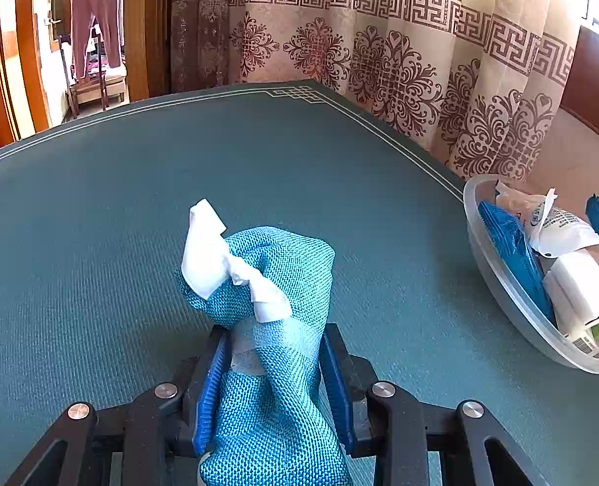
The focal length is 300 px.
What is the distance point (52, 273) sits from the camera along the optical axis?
0.150 m

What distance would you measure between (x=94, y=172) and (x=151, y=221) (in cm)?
9.9

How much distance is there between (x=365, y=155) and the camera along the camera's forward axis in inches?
12.18

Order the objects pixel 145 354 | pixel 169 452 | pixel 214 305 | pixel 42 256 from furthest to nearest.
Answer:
pixel 42 256, pixel 145 354, pixel 214 305, pixel 169 452

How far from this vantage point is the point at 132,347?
133mm

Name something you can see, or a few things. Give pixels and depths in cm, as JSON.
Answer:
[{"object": "table", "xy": [28, 277], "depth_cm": 14.2}, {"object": "teal pouch", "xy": [275, 350], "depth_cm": 9.1}]

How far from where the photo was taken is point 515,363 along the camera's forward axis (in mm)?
159

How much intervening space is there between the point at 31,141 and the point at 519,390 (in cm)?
54.7

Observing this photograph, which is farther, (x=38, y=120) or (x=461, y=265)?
(x=38, y=120)

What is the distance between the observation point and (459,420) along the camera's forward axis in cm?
6.3

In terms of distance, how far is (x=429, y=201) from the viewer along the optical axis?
27.1 cm

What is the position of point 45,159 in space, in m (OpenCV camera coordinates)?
(-0.270, -0.095, 0.233)

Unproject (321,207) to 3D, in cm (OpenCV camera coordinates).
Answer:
(1.8, -2.8, 23.5)

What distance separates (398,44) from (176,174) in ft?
1.023

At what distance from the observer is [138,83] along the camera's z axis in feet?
1.400

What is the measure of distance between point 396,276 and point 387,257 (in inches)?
0.69

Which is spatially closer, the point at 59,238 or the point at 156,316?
the point at 156,316

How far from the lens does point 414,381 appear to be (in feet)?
0.477
